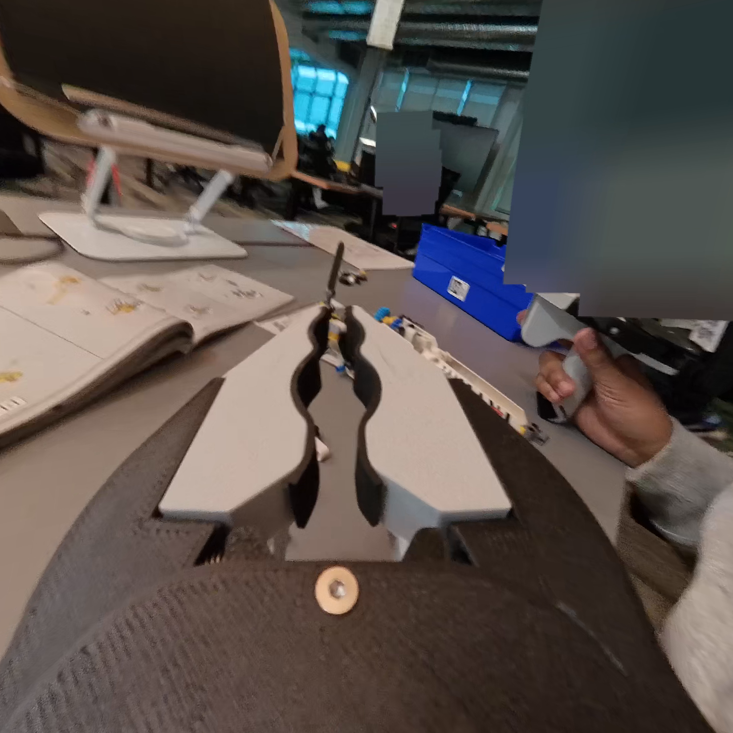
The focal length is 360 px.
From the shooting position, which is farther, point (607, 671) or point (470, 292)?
point (470, 292)

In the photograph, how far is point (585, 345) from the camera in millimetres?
311

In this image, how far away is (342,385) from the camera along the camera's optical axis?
31.2 cm

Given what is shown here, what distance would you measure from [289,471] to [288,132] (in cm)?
55.5

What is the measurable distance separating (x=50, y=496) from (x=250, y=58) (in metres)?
0.514

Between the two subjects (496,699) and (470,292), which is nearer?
(496,699)

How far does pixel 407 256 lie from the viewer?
2733 mm

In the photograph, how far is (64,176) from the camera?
304.9 cm

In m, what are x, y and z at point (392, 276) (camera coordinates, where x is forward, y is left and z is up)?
(0.685, -0.047, 0.177)

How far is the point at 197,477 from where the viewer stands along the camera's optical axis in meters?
0.069

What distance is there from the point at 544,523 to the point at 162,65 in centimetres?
49.7

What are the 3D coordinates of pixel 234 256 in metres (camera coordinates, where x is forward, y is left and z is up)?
(0.508, 0.196, 0.165)

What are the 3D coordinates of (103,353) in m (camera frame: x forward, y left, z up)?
(0.215, 0.167, 0.009)

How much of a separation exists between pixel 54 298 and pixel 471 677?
1.035 ft

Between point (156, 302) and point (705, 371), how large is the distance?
1.493 ft

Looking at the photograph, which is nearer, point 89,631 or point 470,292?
point 89,631

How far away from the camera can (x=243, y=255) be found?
0.521 meters

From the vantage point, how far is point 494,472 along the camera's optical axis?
7.5 cm

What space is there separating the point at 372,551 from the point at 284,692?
0.526 feet

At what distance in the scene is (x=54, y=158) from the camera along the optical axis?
356.5cm

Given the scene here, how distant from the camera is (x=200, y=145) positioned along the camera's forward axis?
0.374 metres
